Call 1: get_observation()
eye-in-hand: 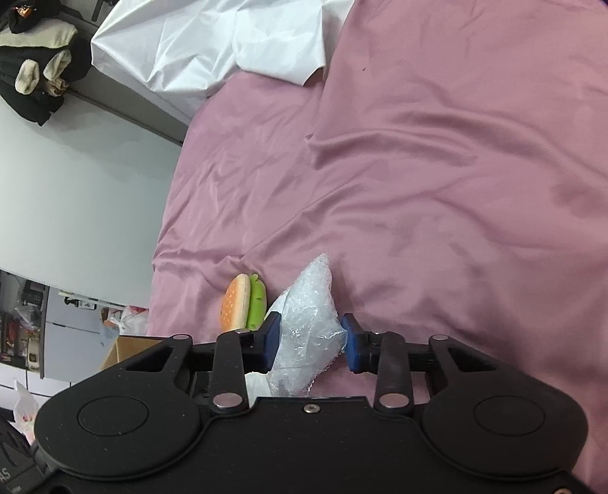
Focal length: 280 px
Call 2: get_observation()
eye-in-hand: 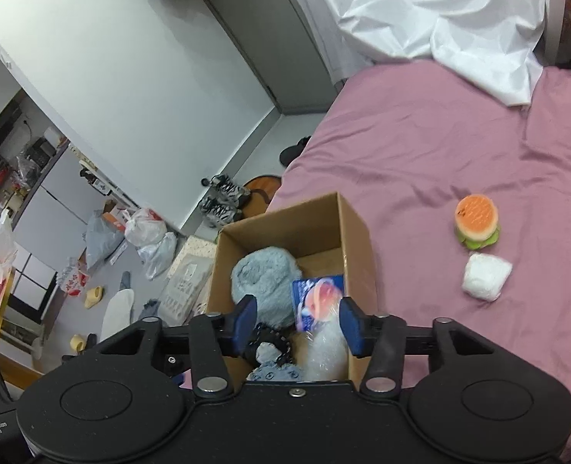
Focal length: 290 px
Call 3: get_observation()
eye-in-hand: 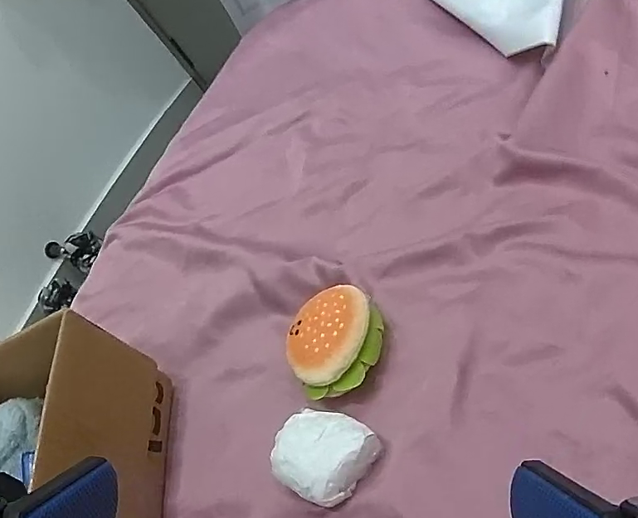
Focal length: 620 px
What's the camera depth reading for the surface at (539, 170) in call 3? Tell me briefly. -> About 0.332 meters.
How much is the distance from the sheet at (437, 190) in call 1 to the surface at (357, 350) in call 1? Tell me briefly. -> It's about 0.106 meters.
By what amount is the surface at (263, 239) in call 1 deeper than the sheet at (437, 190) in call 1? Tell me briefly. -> It's 0.097 meters farther away.
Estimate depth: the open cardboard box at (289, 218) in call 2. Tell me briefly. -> Somewhere near 0.307 meters.
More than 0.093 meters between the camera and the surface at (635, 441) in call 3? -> yes
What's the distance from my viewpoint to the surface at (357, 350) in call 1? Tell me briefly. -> The depth is 0.097 meters.
